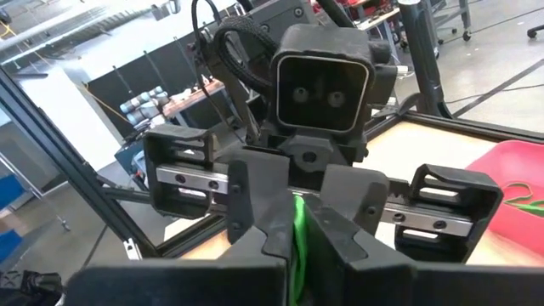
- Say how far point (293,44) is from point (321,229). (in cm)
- 9.5 cm
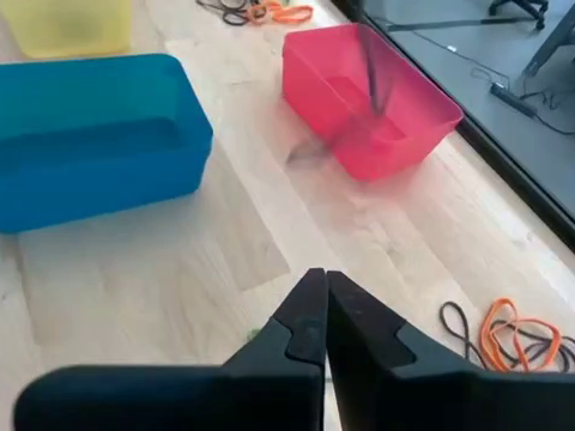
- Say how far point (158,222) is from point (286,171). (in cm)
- 13.8 cm
